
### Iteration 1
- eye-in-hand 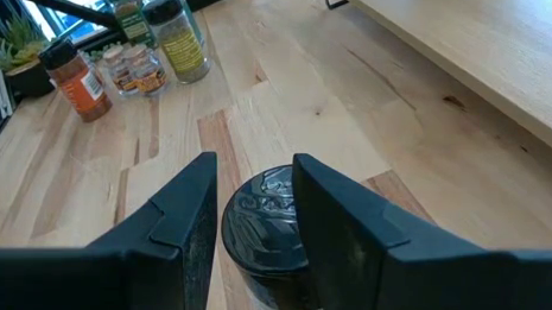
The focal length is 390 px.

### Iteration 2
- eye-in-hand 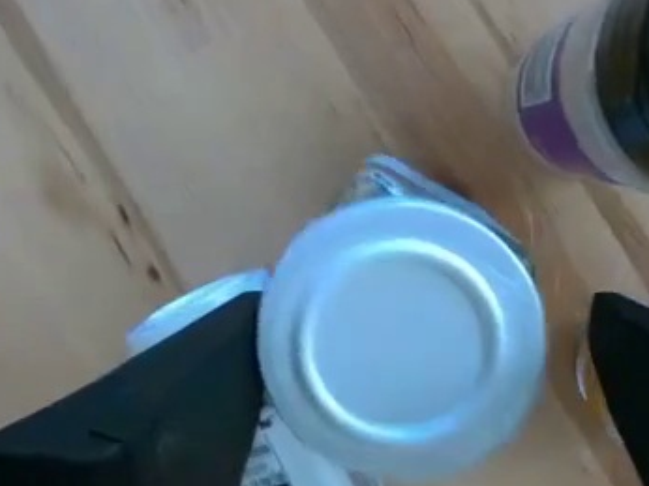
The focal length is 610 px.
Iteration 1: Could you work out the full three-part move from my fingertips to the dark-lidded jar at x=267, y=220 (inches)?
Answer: right by 0.2 inches, then down by 0.9 inches, then forward by 0.3 inches
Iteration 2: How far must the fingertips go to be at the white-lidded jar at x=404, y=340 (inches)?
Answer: 0.8 inches
